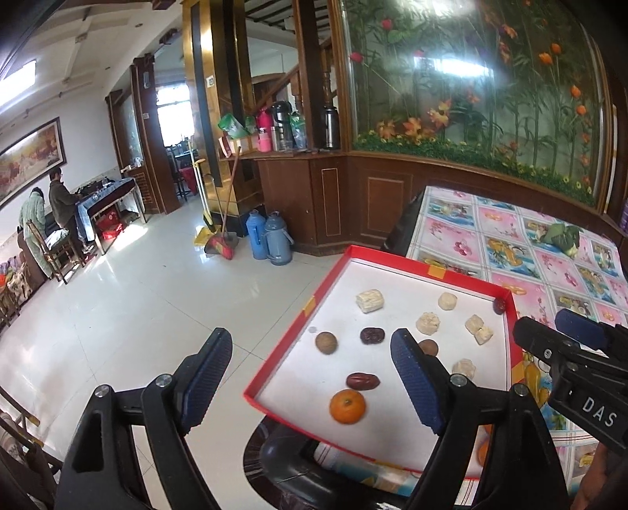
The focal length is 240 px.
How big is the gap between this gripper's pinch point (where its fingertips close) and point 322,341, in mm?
115

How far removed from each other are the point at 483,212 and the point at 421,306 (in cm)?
43.8

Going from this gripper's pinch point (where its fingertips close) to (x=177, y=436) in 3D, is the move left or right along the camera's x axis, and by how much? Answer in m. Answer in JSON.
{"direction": "left", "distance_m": 0.036}

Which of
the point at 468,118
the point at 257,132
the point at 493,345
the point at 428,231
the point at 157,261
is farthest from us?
the point at 157,261

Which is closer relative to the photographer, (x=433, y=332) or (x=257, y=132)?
(x=433, y=332)

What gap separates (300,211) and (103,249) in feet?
9.079

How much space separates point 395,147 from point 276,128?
0.854 m

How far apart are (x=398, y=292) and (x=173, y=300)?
164.6cm

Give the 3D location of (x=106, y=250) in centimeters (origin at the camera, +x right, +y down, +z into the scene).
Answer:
(-272.9, -20.6, 235.3)

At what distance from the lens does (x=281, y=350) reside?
0.232 m

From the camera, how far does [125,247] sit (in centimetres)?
234.3

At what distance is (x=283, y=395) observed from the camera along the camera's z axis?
207 mm

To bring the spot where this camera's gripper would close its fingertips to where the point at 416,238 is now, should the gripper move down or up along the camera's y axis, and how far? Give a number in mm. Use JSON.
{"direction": "up", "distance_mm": 86}

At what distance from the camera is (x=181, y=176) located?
3.257 meters

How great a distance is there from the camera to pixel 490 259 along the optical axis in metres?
0.370

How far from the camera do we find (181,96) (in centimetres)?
338.9

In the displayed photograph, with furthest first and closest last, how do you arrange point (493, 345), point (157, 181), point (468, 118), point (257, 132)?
1. point (157, 181)
2. point (257, 132)
3. point (468, 118)
4. point (493, 345)

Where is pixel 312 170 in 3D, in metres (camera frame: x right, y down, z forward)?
(0.006, -0.583, 1.414)

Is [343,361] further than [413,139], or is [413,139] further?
[413,139]

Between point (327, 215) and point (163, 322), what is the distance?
1322 millimetres

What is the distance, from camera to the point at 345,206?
159.1 centimetres

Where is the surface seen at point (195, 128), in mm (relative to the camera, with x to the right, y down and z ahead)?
(-1047, -1230, 1745)

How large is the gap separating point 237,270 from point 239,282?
14.9cm

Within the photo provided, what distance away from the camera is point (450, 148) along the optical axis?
43.86 inches

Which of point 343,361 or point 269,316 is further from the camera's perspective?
point 269,316

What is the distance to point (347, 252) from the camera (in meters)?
0.348

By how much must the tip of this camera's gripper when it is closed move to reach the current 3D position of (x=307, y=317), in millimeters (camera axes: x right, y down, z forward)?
(-5, 24, 140)
